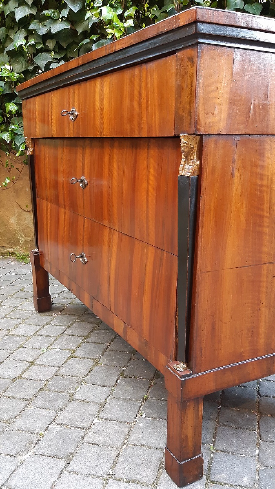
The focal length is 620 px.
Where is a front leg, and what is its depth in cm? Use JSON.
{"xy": [40, 284], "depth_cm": 252.7}
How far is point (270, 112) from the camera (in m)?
1.43
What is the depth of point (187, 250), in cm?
141.2
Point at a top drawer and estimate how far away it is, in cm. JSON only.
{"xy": [108, 104], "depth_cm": 164.6}
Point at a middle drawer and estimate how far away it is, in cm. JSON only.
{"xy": [115, 183], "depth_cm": 169.5}
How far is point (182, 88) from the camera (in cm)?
136.0
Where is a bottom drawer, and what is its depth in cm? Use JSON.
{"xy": [115, 272], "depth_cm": 175.1}
